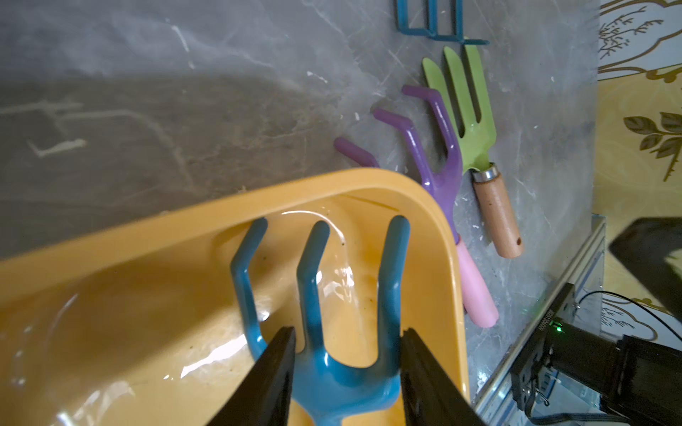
Question: Starting from the middle of the photo, should the arm slide left or right to avoid the green trowel?
Answer: left

Question: To grab the green trowel, should the gripper move toward the right or left side of the image?
Answer: right

Question: Which edge of the photo, left or right, is the handle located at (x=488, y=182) farther from?
Answer: left

